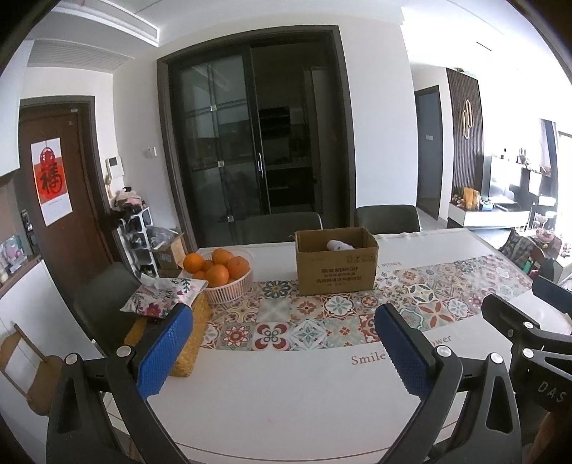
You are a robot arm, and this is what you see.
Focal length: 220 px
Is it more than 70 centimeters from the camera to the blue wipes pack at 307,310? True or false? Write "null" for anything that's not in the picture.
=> null
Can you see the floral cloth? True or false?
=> true
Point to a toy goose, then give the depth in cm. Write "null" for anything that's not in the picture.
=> null
